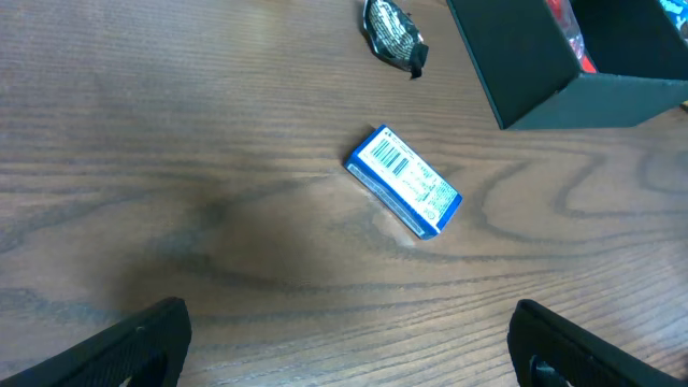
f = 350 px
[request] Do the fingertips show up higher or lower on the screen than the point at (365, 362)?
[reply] In the frame, the fingertips appear higher than the point at (365, 362).
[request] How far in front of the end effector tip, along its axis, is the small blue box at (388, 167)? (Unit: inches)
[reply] Around 5.6 in to go.
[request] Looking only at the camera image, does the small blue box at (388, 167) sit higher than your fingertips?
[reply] Yes.
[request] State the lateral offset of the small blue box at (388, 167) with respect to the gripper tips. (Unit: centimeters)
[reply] Probably 2.8 cm to the right.
